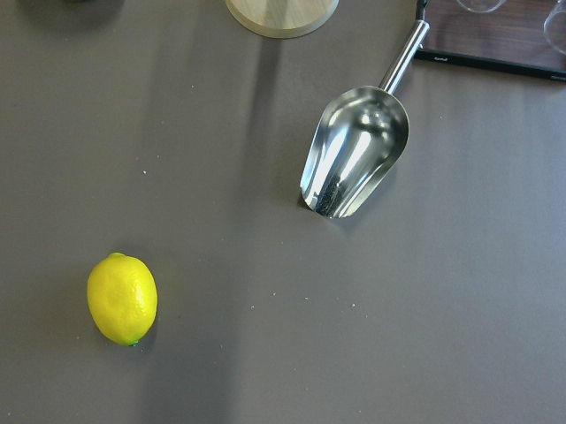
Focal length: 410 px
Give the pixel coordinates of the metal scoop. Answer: column 354, row 155
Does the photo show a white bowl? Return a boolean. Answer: false
